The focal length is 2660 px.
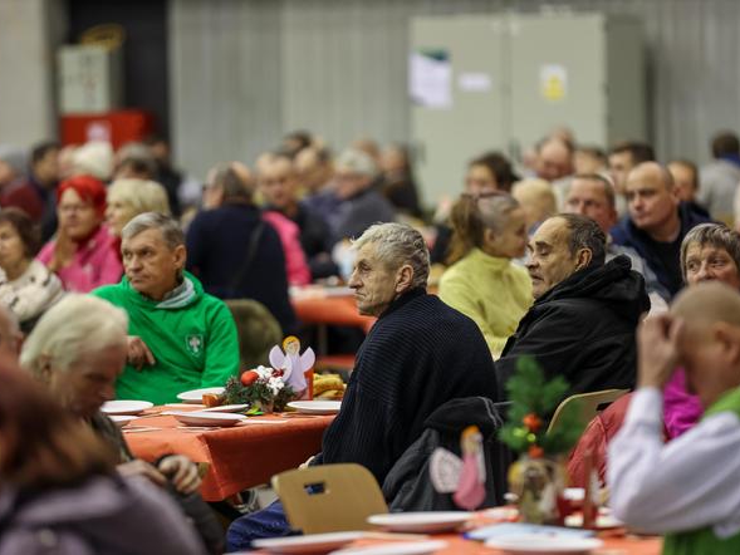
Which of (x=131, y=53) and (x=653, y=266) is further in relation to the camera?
(x=131, y=53)

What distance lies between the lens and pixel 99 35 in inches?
1096

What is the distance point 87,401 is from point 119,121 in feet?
69.7

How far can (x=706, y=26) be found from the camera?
2415cm

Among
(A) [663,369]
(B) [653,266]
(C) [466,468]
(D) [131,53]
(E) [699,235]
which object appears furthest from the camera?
(D) [131,53]

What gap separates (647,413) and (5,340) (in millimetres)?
1808

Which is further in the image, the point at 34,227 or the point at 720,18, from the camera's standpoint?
the point at 720,18

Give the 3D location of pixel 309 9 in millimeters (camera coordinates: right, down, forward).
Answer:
(-594, -2640, 26194)

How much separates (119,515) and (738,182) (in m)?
15.0

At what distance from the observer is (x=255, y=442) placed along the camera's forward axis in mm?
8566

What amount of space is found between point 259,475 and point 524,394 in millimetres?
2701

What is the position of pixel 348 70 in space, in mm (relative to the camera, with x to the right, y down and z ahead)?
(-210, -2029, 26121)

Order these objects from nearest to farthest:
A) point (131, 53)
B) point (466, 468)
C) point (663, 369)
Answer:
point (663, 369) → point (466, 468) → point (131, 53)

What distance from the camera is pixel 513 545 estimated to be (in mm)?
5539

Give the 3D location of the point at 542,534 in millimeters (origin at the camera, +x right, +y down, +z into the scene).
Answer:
(378, 564, 5839)

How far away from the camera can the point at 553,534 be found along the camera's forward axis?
584cm

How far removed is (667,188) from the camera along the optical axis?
12120 mm

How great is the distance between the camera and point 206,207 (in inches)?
568

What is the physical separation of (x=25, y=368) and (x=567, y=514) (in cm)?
128

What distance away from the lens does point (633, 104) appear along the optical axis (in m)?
24.0

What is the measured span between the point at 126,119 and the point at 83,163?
31.9 ft

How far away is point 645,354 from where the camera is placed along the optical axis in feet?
17.3
